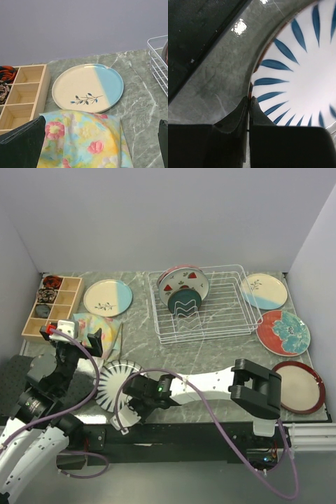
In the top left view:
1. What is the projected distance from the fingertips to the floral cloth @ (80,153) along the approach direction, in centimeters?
8.8 cm
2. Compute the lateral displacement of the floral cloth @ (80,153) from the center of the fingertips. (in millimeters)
left 55 mm
